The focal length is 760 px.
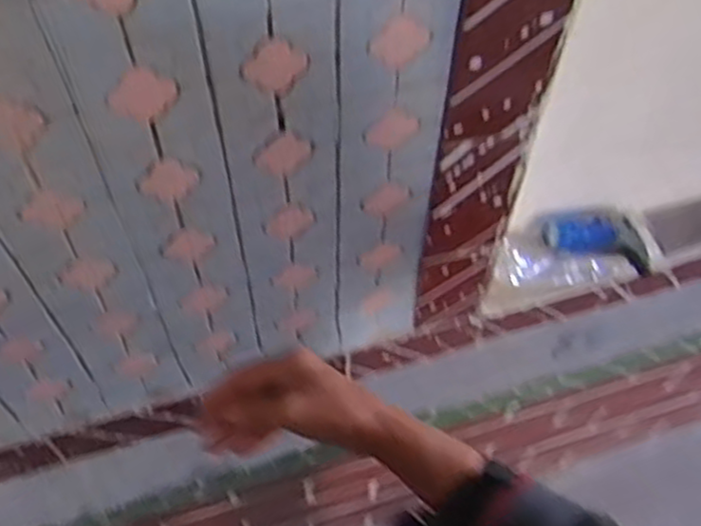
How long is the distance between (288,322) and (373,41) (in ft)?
1.05

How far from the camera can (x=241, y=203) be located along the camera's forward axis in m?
0.55

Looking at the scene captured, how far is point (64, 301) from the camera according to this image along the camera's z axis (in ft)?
1.89

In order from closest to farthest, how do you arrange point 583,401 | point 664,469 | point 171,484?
point 171,484 → point 583,401 → point 664,469

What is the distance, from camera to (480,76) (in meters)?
0.50

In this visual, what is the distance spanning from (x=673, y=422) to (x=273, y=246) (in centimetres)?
119.8

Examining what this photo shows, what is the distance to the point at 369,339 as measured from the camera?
788 mm

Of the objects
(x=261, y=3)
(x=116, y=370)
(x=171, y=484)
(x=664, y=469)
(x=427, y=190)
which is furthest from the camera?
(x=664, y=469)

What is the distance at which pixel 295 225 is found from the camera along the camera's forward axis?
58.8 cm

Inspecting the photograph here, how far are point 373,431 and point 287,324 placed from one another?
0.710 feet

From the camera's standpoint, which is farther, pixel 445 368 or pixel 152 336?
pixel 445 368

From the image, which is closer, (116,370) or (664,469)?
(116,370)

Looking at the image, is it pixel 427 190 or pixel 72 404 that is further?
pixel 72 404

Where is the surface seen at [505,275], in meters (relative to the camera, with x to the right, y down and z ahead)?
(0.153, 0.013, 0.757)

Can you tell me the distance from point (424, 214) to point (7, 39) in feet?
1.11

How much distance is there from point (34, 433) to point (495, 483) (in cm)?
43.6

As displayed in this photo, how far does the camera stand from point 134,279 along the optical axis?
0.58 metres

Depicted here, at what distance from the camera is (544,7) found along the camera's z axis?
46.8cm

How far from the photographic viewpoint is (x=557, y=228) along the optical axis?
2.607 feet

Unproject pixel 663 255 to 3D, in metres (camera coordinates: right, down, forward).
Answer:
(0.343, -0.008, 0.836)

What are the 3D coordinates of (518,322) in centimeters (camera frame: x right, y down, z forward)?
(18.6, 6.6, 84.1)

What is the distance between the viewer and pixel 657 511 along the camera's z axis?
5.104ft

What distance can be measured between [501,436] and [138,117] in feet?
3.00
